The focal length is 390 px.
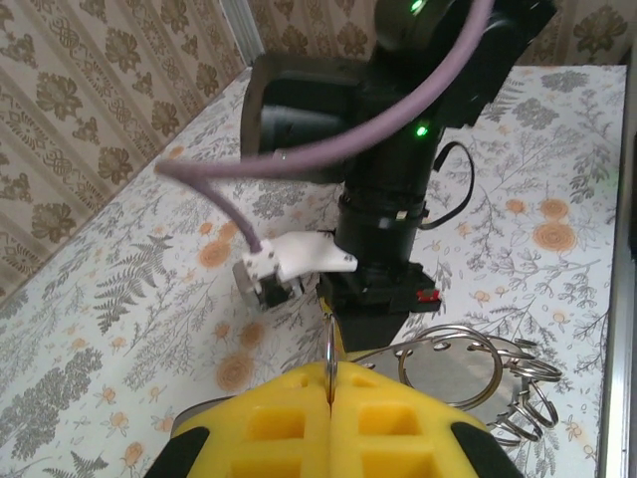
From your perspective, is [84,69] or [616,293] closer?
[616,293]

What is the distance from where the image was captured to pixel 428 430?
0.06 m

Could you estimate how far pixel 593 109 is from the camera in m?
0.52

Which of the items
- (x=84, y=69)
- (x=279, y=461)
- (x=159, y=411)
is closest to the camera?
(x=279, y=461)

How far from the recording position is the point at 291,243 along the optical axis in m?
0.26

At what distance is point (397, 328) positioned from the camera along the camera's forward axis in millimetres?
295

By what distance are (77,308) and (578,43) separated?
0.85m

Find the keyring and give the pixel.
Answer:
(328, 347)

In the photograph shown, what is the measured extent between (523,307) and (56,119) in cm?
69.2

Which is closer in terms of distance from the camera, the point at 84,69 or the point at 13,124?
the point at 13,124

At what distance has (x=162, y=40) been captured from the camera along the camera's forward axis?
724mm

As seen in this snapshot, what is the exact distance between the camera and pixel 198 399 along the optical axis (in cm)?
38.4

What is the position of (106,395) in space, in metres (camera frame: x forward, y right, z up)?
(0.412, -0.231, -0.168)

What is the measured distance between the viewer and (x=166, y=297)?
48.3 cm

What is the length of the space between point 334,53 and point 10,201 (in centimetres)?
65.4

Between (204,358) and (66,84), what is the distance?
1.624 feet

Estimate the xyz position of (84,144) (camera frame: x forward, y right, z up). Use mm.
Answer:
(639, -395, 157)

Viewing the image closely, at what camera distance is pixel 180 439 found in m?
0.06
